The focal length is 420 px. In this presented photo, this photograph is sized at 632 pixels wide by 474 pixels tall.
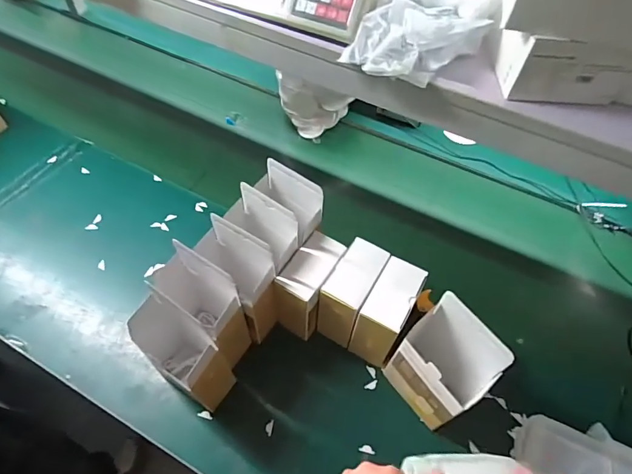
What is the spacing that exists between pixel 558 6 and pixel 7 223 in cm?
100.3

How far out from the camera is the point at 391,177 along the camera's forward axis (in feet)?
3.698

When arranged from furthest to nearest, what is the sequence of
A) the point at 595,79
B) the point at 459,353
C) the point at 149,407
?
the point at 149,407 > the point at 459,353 > the point at 595,79

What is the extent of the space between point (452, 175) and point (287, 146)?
0.437m

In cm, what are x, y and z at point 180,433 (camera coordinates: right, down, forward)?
(-21.9, 31.8, 67.4)

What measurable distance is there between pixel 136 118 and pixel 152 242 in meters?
0.481

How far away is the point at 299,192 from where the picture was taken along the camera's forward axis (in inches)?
26.66

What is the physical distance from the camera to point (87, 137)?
1052 mm

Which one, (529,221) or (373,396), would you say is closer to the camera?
(373,396)

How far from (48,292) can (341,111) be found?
0.777m

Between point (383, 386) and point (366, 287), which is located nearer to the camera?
point (366, 287)

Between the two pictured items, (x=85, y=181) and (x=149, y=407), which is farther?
(x=85, y=181)

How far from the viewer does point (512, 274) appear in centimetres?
96.3

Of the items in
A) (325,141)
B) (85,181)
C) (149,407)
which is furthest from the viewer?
(325,141)

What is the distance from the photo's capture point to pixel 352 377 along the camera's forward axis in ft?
2.383

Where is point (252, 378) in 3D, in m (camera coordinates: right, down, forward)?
(-0.112, 0.248, 0.730)

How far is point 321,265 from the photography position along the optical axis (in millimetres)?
668

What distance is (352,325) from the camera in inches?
26.58

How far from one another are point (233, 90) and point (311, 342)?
2.528 feet

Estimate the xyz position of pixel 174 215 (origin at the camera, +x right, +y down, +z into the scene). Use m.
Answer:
(-0.309, -0.047, 0.912)

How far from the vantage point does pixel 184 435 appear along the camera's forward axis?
26.44 inches

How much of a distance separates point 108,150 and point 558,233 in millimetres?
1086

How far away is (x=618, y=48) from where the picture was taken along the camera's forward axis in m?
0.398
